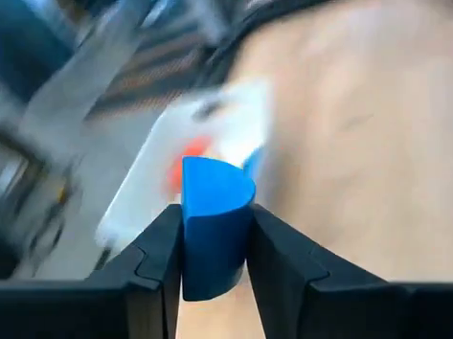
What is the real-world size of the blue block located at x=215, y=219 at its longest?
Around 4.8 cm long.
